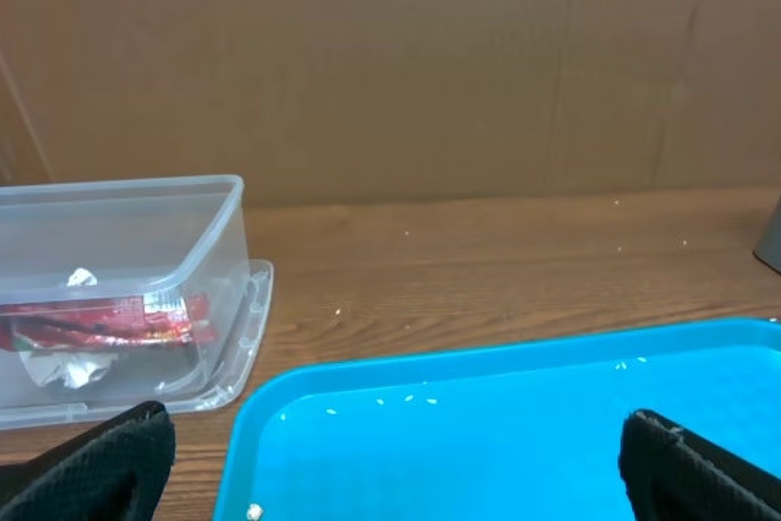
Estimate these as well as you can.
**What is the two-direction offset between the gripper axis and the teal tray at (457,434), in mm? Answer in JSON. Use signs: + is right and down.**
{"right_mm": 37, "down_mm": 154}

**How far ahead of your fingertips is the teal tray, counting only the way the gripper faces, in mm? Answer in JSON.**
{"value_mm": 146}

